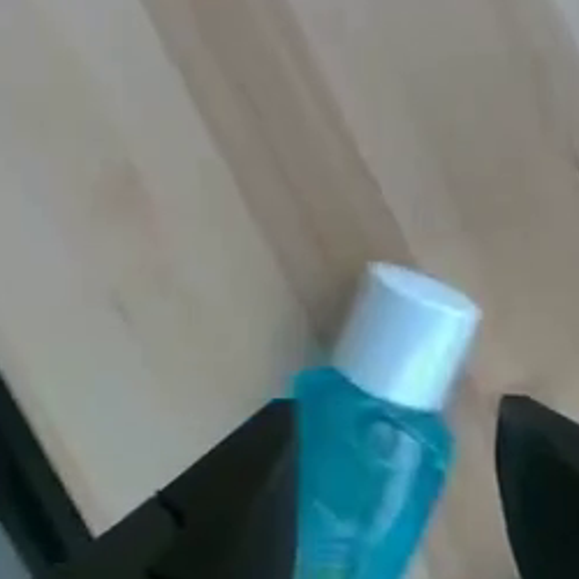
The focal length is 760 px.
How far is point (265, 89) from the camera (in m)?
0.148
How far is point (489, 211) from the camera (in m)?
0.145
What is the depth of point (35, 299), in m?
0.165
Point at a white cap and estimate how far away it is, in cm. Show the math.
Position in the image: (404, 341)
Endpoints: (350, 316), (464, 361)
Span in the image = sqrt((464 - 350)**2 + (361 - 316)**2) = 123 px
Real span ~ 2.2 cm
Depth = focal length * real span / span in the image = 760 * 2.2 / 123 = 13.6 cm
